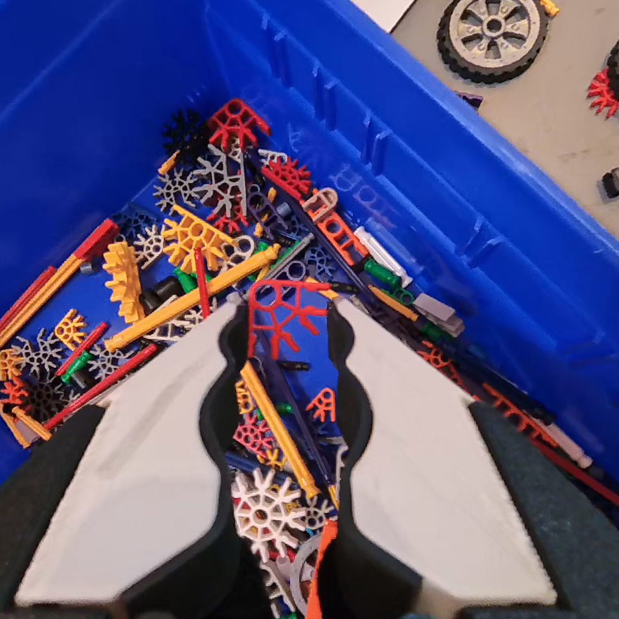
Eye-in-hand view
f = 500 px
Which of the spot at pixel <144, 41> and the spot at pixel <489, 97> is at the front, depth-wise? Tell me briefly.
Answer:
The spot at pixel <144, 41>, I think.
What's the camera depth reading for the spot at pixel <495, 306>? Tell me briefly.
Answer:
17.7 cm or so.
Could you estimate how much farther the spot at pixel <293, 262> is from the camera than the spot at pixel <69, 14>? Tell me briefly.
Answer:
About 5.9 cm further away.
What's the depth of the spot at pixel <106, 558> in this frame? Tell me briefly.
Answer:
That's 6.3 cm.
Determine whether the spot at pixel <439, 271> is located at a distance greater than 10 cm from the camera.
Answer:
yes
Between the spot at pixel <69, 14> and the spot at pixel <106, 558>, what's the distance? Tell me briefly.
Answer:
They're about 16.7 cm apart.
